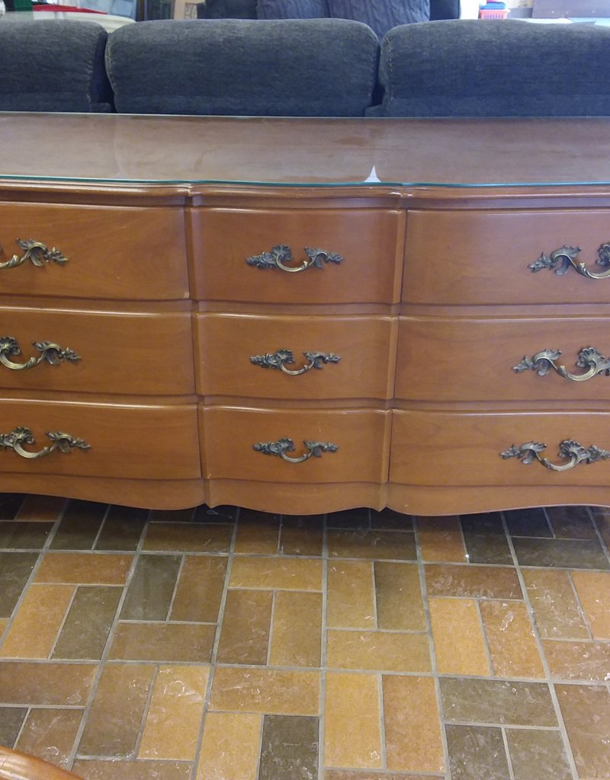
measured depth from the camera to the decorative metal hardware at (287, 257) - 2.0 m
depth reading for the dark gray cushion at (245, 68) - 2.4 m
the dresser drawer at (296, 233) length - 0.4 m
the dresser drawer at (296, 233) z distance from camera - 1.9 m
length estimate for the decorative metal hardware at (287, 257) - 0.2 m
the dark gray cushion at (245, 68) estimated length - 0.6 m
